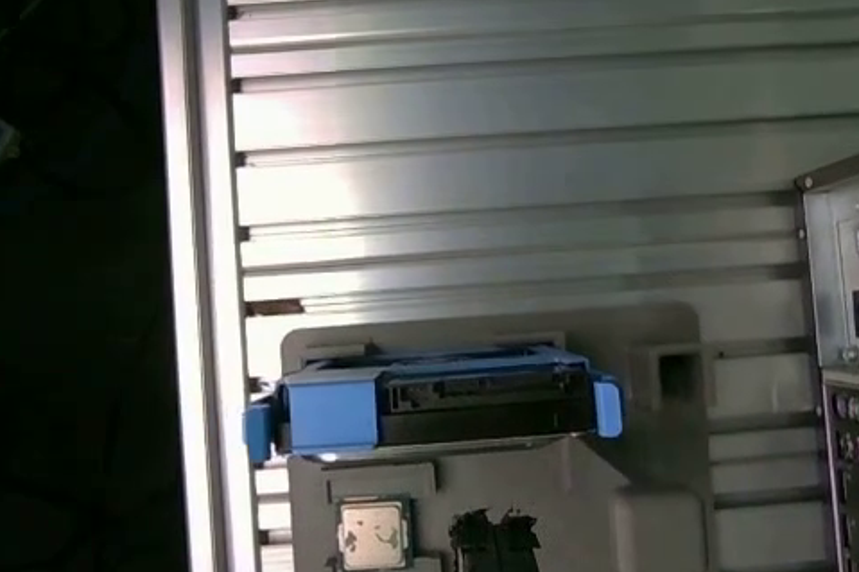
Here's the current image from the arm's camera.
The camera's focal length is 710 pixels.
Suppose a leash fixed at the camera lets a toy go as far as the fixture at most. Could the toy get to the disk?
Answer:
Yes.
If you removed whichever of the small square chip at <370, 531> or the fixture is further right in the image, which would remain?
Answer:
The small square chip.
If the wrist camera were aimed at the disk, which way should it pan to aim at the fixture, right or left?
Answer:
Right.
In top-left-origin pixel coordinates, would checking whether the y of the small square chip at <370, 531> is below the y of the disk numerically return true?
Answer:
No.
